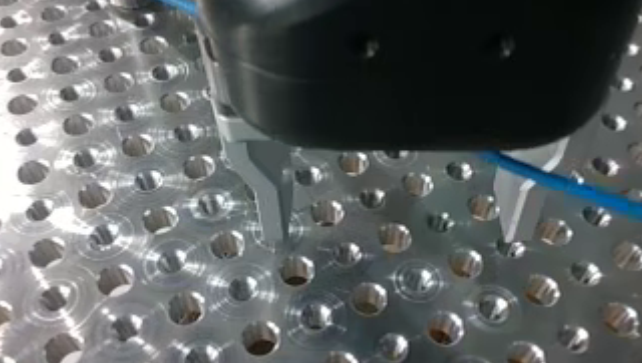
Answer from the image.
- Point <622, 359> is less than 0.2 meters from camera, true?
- Yes
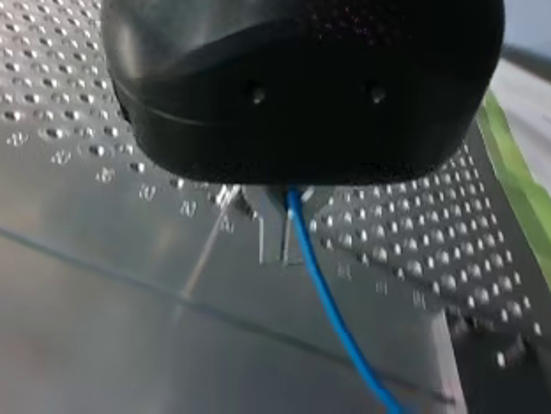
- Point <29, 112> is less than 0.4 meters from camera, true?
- Yes
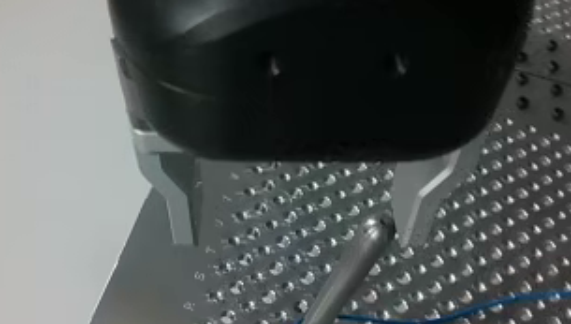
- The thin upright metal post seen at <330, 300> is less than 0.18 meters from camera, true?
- No
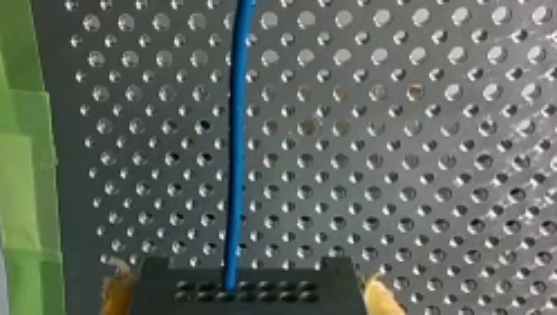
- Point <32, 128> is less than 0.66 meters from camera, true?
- Yes
